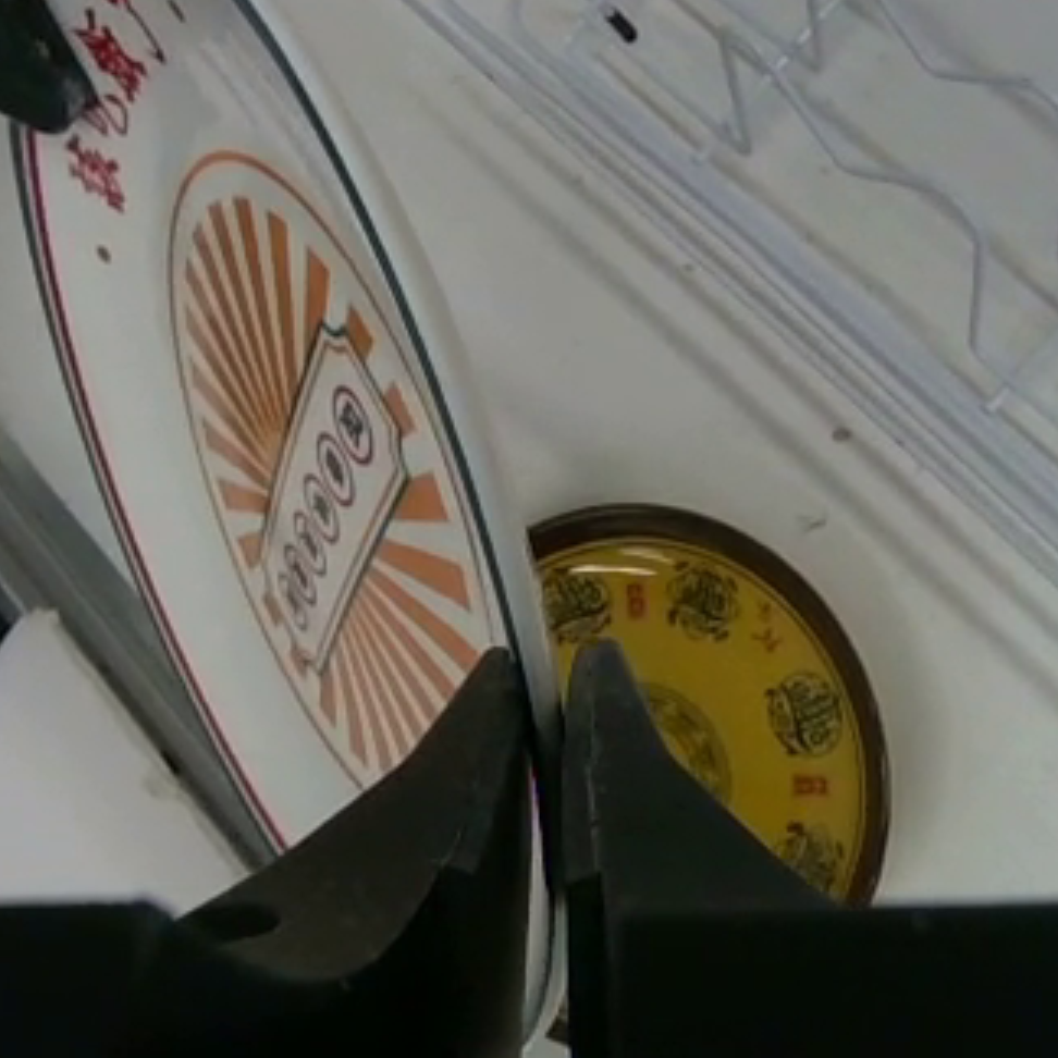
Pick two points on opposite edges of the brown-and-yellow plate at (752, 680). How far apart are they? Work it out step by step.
True size ~ 12.3 cm
Edge pixels: (558, 521), (888, 799)
Size in the image = sqrt((888 - 558)**2 + (799 - 521)**2) = 431 px
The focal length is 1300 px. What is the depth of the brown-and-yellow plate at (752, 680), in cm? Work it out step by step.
Distance = focal length * true size / size in the image = 1300 * 12.3 / 431 = 37.1 cm
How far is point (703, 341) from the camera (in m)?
0.388
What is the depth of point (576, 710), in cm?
11.9
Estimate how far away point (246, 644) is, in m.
0.247
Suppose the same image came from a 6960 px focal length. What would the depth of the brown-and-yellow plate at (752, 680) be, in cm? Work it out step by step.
Distance = focal length * true size / size in the image = 6960 * 12.3 / 431 = 198.6 cm
